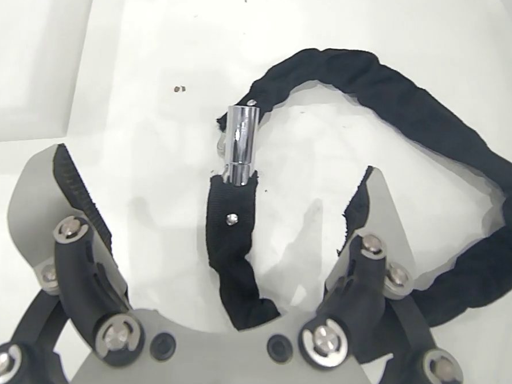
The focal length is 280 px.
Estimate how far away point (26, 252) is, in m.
0.077
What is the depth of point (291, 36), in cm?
22.9
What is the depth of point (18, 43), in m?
0.202
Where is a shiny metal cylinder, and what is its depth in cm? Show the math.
Location: (242, 118)
Edges: (237, 185), (243, 105)
Size in the image = sqrt((243 - 237)**2 + (185 - 105)**2) = 80 px
Physical size ~ 4.7 cm
Depth = focal length * physical size / size in the image = 280 * 4.7 / 80 = 16.4 cm
